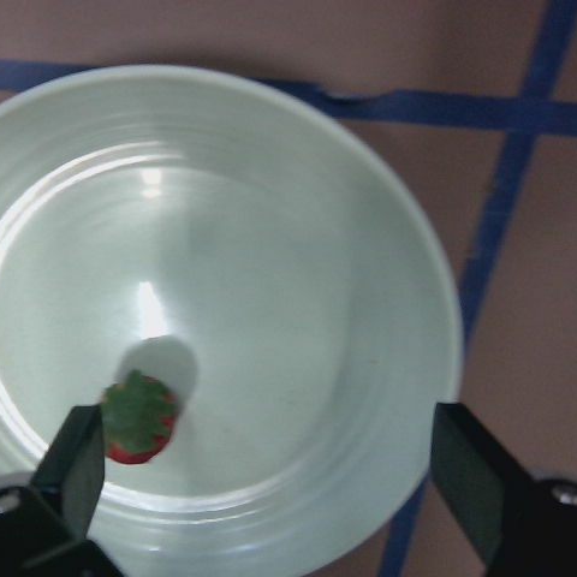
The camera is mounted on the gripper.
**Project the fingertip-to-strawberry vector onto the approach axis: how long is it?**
0.041 m

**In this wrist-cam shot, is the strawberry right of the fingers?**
no

